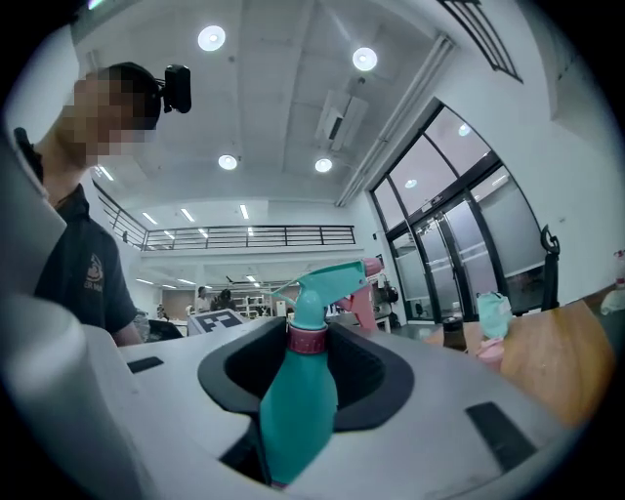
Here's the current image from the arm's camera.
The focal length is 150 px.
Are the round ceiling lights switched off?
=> No, they are on.
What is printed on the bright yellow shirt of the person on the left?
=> The shirt is dark rather than yellow, and it has a small light-coloured logo on the chest.
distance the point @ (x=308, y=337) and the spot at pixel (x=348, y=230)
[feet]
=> 15.1
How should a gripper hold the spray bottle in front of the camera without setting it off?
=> Grip it gently around its body, keep it upright and avoid pressing the trigger.
